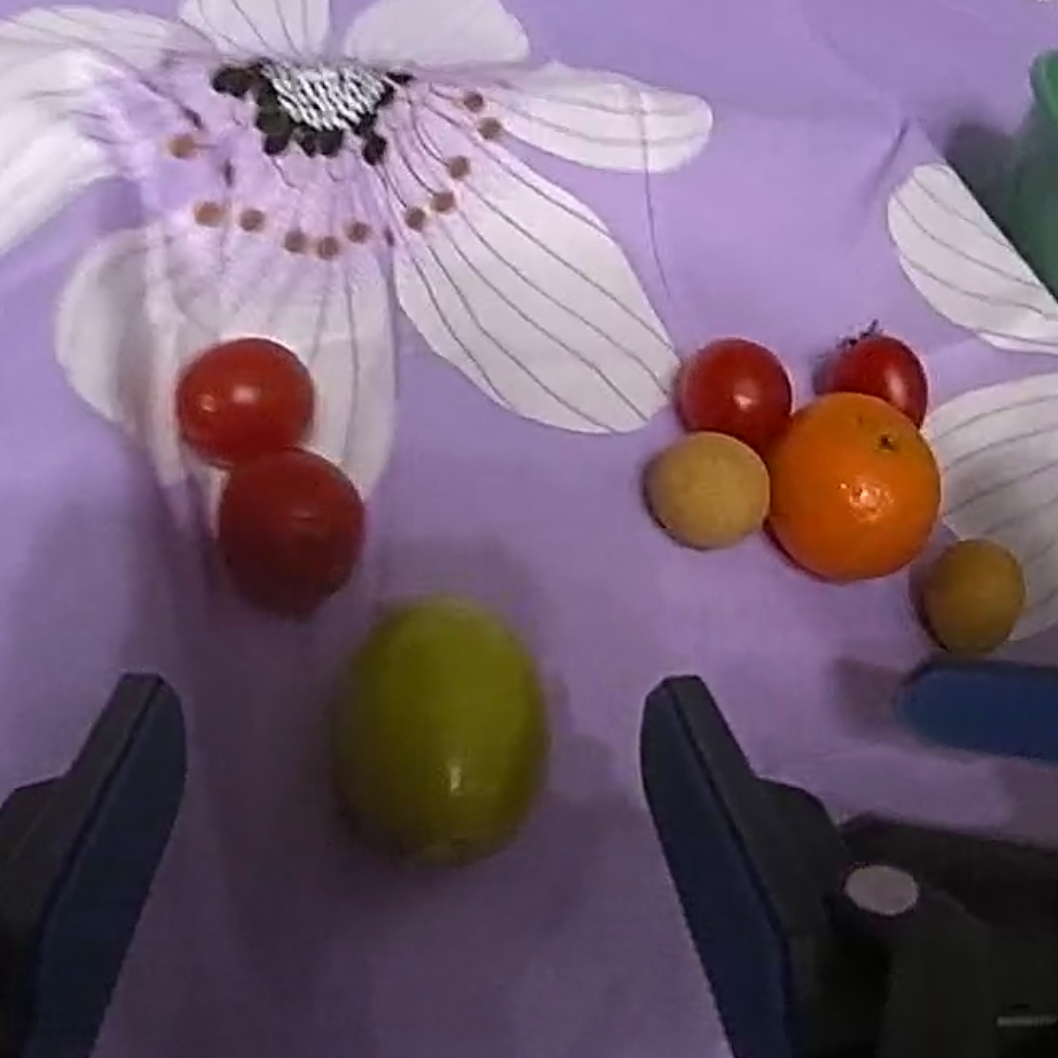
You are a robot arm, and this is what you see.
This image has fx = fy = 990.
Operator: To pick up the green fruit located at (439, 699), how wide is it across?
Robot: Just about 0.034 meters.
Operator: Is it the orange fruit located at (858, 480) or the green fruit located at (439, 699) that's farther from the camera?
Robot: The orange fruit, by depth.
